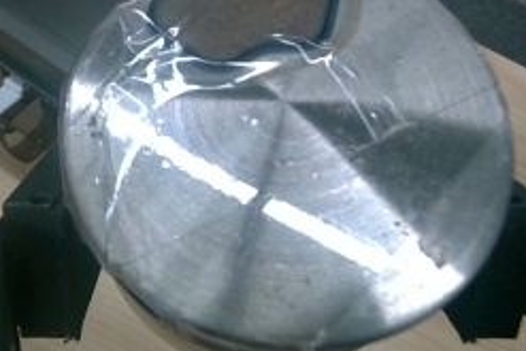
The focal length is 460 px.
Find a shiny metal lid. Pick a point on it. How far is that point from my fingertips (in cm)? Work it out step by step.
Where the fingertips would meet: pixel (248, 154), depth ≈ 11.2 cm
Shiny metal lid: pixel (294, 160), depth ≈ 6.4 cm
Ahead = object depth − fingertip depth = 6.4 − 11.2 = -4.8 cm
Right of the fingertips ≈ 0.3 cm
Down from the fingertips ≈ -0.3 cm
Distance = √(ahead² + right² + down²) = √((-4.8)² + 0.3² + (-0.3)²) = 4.8 cm
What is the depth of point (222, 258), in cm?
5.9
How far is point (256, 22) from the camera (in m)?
0.073
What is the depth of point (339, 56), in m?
0.071
